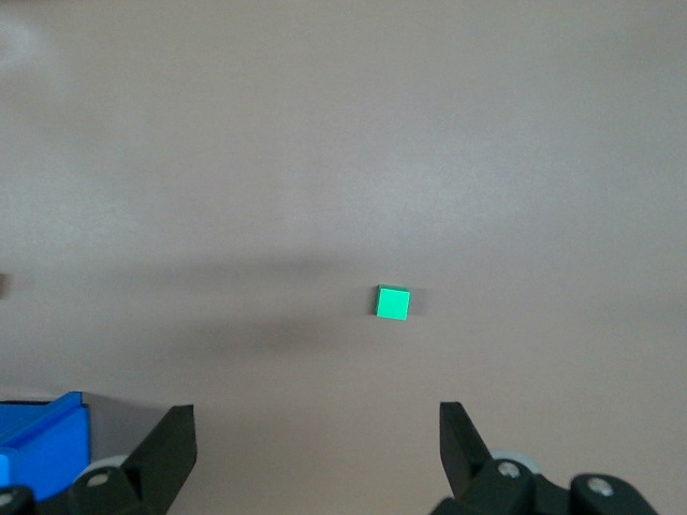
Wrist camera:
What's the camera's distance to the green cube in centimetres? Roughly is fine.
I'd say 50 cm.
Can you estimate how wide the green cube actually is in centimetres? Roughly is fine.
Roughly 4 cm.
